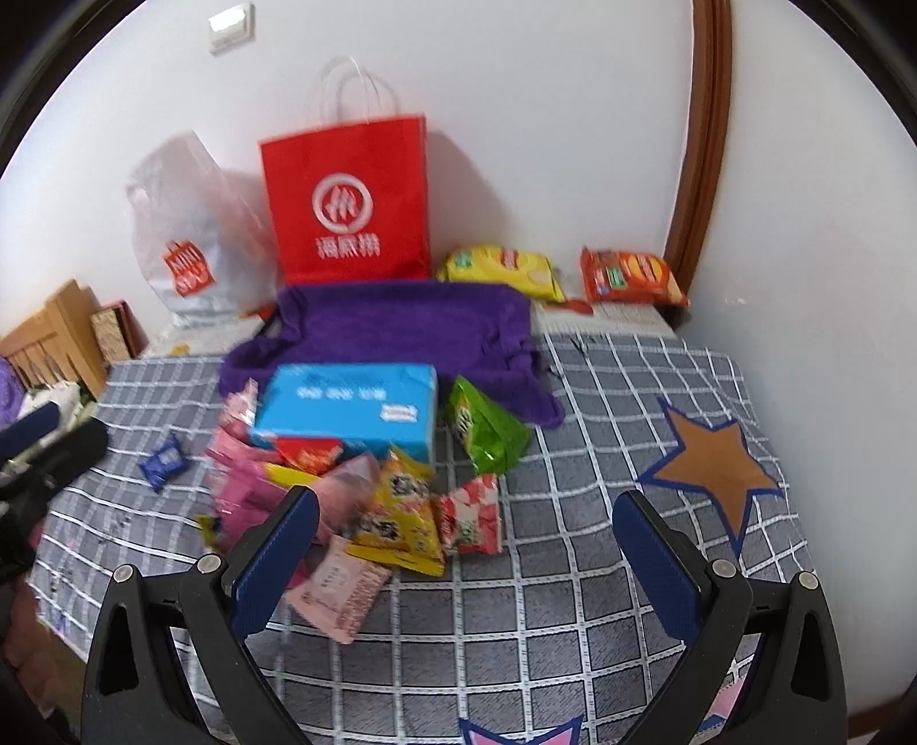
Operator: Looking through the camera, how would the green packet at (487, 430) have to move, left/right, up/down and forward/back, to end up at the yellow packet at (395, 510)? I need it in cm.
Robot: 6.3 cm left, 4.6 cm down and 6.4 cm back
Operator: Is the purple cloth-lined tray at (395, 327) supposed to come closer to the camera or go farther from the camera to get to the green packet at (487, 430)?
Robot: closer
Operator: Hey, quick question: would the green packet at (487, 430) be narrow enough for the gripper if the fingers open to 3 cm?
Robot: nope
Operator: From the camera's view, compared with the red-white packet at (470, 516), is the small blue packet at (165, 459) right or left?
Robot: left
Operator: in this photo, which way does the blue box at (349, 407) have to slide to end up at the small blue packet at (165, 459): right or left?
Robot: left
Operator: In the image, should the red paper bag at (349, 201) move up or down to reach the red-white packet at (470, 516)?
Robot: down
